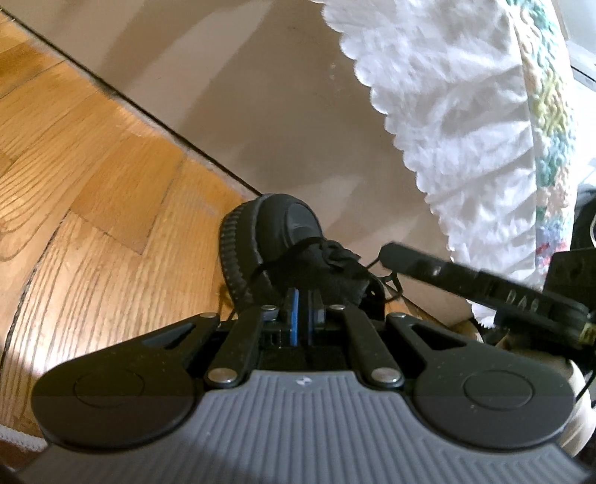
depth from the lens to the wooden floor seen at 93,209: 17.2 cm
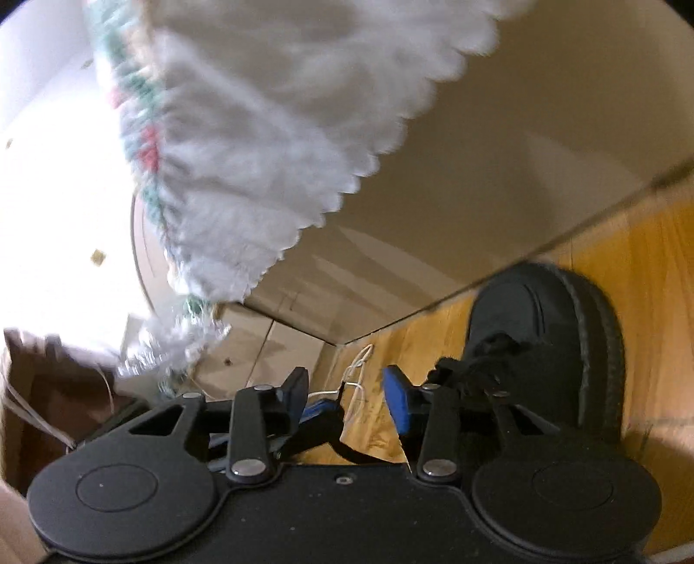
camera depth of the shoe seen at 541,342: 17.0 cm
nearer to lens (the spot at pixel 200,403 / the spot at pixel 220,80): the spot at pixel 200,403
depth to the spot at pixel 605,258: 19.9 cm
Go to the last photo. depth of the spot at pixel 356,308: 62.7 cm
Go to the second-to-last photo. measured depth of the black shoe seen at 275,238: 24.0 cm
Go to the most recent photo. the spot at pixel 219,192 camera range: 38.0 cm
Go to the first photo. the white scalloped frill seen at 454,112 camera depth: 28.7 cm
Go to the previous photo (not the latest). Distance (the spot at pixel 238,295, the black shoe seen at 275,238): 6.2 cm
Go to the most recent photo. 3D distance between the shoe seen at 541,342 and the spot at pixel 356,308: 46.7 cm
